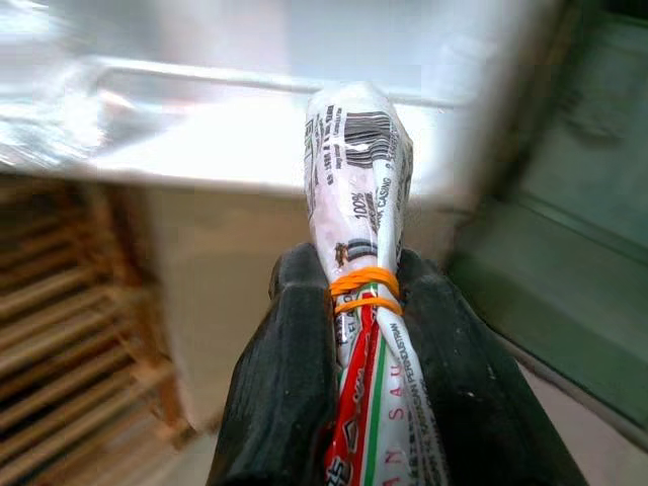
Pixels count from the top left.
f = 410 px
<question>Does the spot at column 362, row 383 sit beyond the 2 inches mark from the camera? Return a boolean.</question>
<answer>True</answer>
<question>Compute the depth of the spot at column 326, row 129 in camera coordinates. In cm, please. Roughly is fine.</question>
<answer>9 centimetres</answer>
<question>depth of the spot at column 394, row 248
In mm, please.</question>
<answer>78 millimetres</answer>
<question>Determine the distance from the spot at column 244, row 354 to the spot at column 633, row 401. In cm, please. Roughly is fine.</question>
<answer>105 centimetres</answer>
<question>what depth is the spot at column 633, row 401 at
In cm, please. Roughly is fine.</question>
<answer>83 centimetres</answer>
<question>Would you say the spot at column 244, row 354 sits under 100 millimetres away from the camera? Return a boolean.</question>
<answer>True</answer>
